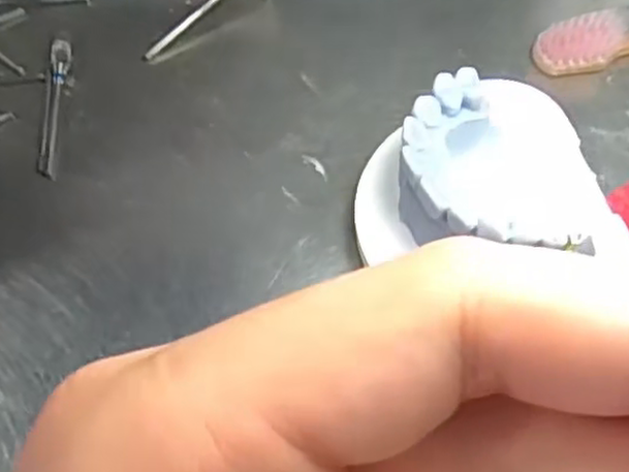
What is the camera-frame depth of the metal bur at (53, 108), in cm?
22.2
